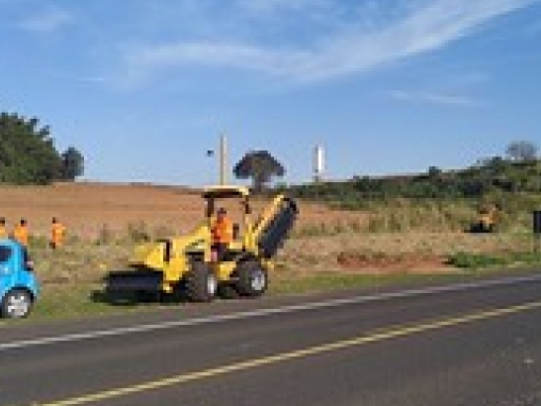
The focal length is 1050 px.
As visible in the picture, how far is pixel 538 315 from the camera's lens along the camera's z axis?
19262 mm

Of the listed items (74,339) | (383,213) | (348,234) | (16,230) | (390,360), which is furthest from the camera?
(383,213)

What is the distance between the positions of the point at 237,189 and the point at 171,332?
25.4 feet

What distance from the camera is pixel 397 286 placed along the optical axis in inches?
1122

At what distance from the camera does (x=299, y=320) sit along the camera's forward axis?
18.4 metres

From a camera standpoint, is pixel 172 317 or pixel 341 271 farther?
pixel 341 271

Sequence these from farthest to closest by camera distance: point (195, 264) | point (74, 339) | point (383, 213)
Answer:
point (383, 213) → point (195, 264) → point (74, 339)

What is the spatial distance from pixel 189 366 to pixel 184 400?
7.41 feet

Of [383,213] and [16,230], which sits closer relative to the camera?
[16,230]

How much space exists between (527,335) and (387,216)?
46393 millimetres

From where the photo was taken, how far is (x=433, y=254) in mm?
45488

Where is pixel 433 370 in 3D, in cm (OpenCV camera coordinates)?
(189, 194, 1219)

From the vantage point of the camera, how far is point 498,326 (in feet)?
56.6

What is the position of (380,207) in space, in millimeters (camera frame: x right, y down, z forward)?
(8027, 328, 76902)

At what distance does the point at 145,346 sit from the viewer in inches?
569

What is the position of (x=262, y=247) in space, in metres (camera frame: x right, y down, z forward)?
(-0.19, 1.07, 25.57)

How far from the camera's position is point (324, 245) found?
142 ft

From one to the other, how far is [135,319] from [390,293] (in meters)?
8.49

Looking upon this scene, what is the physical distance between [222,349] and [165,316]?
18.4 ft

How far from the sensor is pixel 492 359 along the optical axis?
1318 cm

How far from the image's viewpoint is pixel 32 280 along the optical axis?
20.4 meters

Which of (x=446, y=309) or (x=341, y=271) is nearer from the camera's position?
(x=446, y=309)

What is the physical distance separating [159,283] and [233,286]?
117 inches
